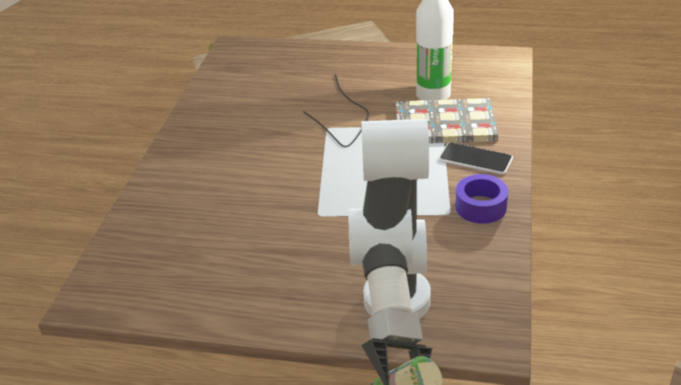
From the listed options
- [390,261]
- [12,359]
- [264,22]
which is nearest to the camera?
[390,261]

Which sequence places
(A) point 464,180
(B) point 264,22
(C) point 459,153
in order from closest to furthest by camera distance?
1. (A) point 464,180
2. (C) point 459,153
3. (B) point 264,22

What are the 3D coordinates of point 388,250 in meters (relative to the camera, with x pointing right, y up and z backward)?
(0.078, -0.095, -1.351)

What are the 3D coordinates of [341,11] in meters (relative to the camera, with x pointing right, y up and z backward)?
(0.006, 0.972, -4.453)

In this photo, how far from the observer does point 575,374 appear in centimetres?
246.9

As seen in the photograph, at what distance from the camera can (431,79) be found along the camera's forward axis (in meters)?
2.077

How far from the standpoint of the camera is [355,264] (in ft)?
4.577

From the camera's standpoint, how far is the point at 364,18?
4.379m

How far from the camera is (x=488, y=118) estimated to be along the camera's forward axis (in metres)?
2.012

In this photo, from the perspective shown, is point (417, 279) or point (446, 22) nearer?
point (417, 279)

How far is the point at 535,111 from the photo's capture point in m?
3.589

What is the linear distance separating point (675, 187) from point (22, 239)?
96.79 inches

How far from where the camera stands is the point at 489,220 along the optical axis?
1732 mm

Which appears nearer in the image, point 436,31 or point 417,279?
point 417,279

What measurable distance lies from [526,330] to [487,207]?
12.04 inches

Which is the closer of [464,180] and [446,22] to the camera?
[464,180]

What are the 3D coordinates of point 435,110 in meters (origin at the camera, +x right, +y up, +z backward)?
(0.235, 0.204, -2.053)

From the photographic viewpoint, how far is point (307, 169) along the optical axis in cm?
192.0

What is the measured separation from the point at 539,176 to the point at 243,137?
61.64 inches

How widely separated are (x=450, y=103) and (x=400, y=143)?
82.1 cm

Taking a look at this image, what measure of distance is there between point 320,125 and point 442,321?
0.706 metres

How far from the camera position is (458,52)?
231.5cm

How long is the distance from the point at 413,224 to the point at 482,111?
70.6 cm
